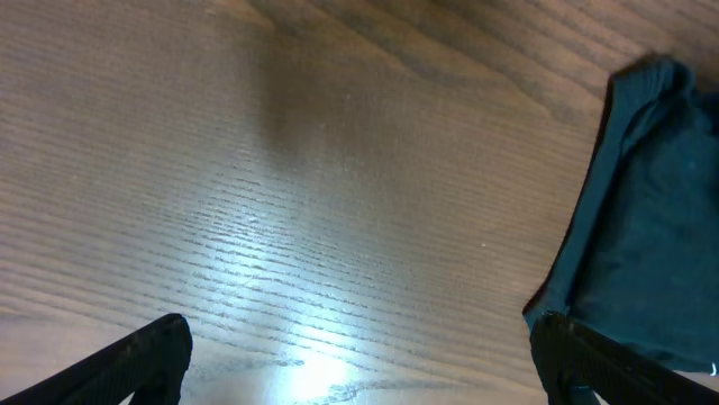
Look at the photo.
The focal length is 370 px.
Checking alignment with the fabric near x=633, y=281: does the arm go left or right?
Right, judging by the image.

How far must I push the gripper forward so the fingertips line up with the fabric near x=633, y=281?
I'd say 0.126 meters.

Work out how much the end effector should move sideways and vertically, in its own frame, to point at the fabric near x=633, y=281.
Go 0.183 meters to the right and 0.083 meters down.

